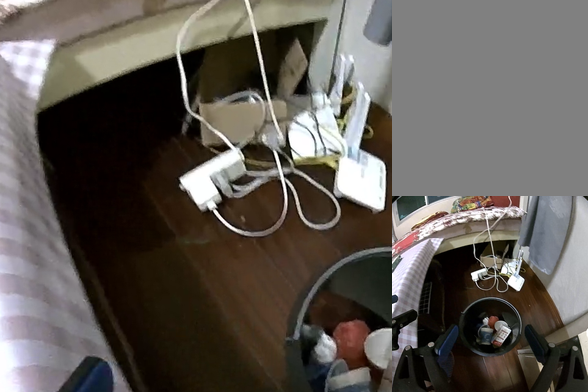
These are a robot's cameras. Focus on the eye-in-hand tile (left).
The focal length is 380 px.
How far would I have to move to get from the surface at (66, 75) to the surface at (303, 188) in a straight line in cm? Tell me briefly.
My estimate is 52.3 centimetres.
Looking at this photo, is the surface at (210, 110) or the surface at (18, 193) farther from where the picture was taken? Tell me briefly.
It's the surface at (210, 110).
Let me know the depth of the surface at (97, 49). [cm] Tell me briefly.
59.5 centimetres or so.
